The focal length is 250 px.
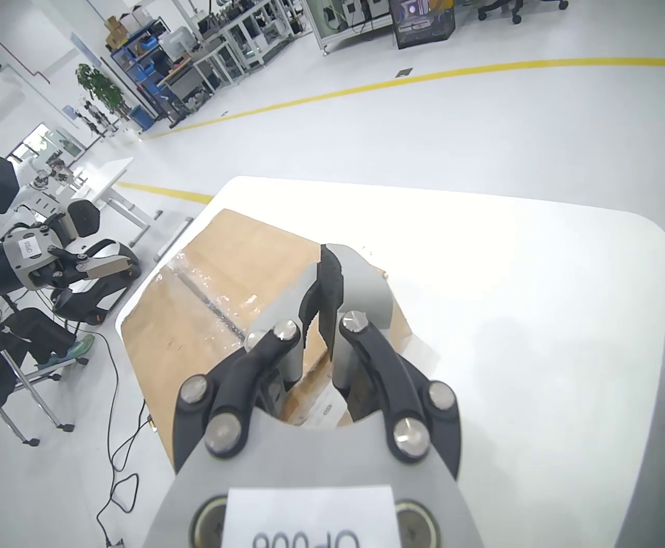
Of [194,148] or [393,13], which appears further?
[194,148]

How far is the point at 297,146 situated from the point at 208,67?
3.661 meters

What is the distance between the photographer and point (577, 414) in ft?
0.708

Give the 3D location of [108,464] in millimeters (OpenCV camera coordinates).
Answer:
(-1068, 1005, 1159)

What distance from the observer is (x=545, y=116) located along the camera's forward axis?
3.824 ft

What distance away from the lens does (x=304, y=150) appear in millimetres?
1998

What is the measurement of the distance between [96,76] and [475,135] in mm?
6386

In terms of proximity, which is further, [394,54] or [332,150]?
[394,54]

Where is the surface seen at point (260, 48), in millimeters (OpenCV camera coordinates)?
(-1023, -3681, 4054)

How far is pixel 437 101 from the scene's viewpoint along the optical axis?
5.266 ft

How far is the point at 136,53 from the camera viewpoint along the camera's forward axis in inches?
158.03

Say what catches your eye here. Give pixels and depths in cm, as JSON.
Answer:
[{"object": "box", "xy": [217, 265], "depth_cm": 32.3}]

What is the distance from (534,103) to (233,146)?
259.6cm

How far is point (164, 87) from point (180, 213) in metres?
3.437

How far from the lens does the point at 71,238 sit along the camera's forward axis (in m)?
0.336

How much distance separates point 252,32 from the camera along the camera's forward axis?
3962mm

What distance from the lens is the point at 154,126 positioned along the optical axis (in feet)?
16.042

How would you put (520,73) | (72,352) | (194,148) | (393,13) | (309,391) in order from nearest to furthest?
(309,391)
(520,73)
(72,352)
(393,13)
(194,148)
